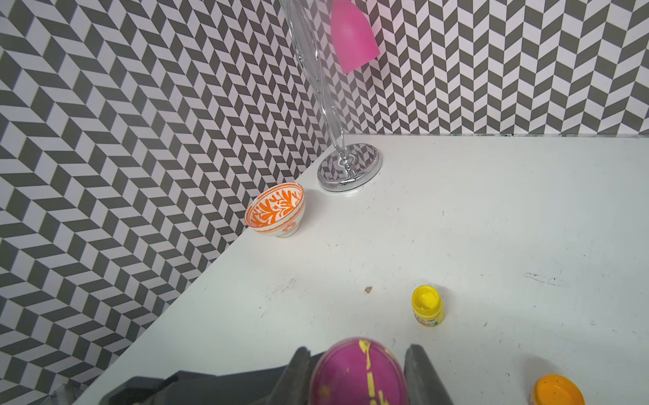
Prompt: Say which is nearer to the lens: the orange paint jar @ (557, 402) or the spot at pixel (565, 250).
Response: The orange paint jar @ (557, 402)

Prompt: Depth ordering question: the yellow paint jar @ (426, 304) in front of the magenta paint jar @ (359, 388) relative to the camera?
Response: No

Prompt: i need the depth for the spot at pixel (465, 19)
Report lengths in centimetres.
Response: 42.3 centimetres

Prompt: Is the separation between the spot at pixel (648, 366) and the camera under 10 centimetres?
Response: No

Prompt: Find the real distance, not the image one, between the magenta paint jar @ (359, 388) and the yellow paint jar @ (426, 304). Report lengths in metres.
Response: 0.234 metres

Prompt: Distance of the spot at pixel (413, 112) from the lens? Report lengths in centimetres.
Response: 58.8 centimetres

